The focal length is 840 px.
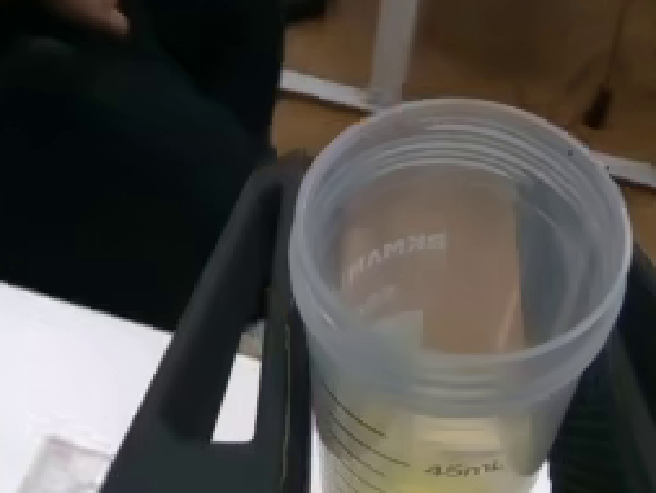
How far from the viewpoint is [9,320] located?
0.367m

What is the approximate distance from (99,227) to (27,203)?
0.057 m

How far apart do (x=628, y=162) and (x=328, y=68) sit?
0.666m

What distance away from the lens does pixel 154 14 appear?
96.3cm

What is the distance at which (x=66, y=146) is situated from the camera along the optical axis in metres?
0.605

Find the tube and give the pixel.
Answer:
(455,374)

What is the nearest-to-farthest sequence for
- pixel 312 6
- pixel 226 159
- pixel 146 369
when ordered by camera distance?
pixel 146 369 < pixel 226 159 < pixel 312 6

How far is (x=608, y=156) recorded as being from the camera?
1657mm

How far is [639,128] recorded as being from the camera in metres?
1.791

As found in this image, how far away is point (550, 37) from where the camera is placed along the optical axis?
2.020 meters

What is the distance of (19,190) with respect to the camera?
60.9 centimetres

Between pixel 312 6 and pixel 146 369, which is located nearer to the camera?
pixel 146 369

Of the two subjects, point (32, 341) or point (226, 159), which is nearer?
point (32, 341)

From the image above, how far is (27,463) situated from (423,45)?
1.734 meters

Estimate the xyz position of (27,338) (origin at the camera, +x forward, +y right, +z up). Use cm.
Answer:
(36.2, -12.7, -3.9)

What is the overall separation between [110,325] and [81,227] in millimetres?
289

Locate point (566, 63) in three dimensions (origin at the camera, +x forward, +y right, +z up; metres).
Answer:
(1.950, 0.561, 0.430)

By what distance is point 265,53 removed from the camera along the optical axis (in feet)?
3.501
